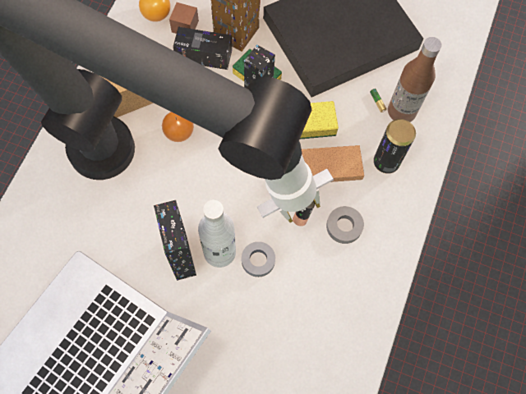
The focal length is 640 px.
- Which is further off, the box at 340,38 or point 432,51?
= box at 340,38
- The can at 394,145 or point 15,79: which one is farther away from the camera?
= point 15,79
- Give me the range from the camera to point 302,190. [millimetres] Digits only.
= 991
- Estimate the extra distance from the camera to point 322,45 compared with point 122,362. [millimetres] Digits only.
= 203
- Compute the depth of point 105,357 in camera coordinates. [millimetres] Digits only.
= 1099
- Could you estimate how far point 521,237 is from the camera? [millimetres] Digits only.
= 1950
